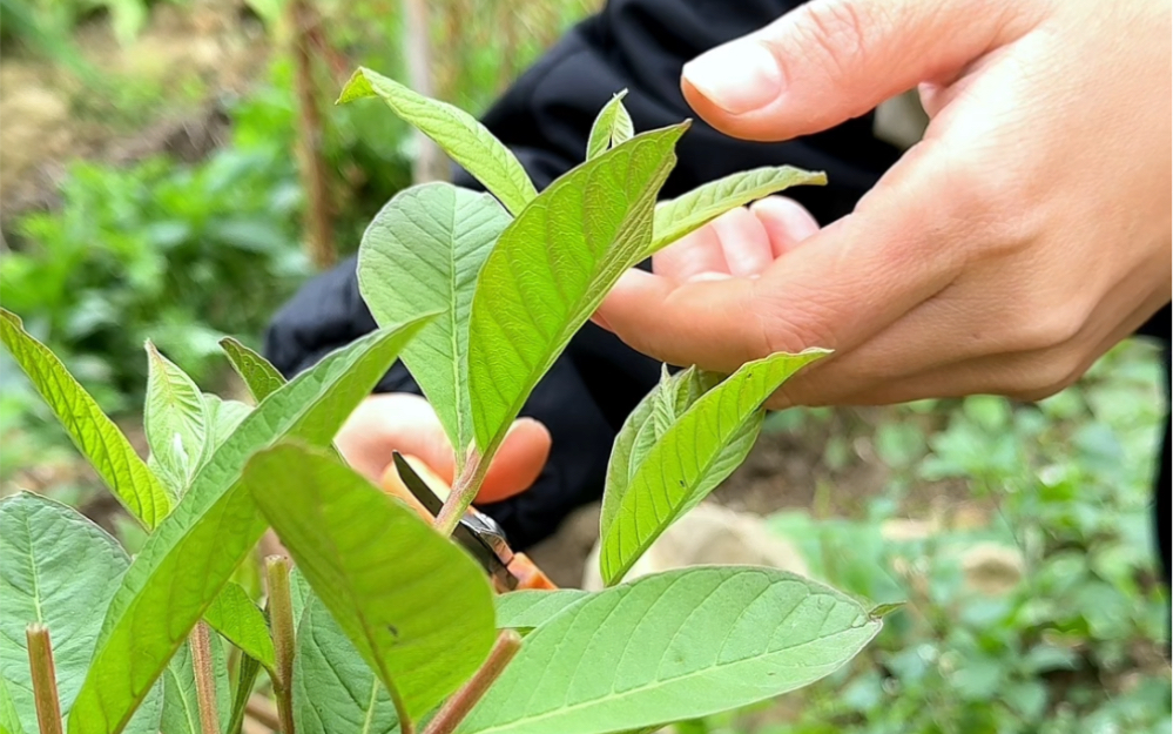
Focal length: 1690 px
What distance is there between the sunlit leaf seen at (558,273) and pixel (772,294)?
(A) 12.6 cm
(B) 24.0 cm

(B) 24.0 cm

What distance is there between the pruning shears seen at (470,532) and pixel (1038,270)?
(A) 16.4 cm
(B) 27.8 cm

(B) 27.8 cm

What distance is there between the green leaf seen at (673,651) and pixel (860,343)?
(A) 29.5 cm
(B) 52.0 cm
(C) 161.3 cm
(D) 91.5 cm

(A) 29.5 cm

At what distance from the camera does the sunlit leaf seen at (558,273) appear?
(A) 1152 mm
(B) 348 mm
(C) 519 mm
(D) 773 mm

(B) 348 mm

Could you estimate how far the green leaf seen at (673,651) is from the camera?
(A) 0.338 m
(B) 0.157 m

(A) 0.338 m

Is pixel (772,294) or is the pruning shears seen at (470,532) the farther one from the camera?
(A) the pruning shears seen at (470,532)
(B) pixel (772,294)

(B) pixel (772,294)

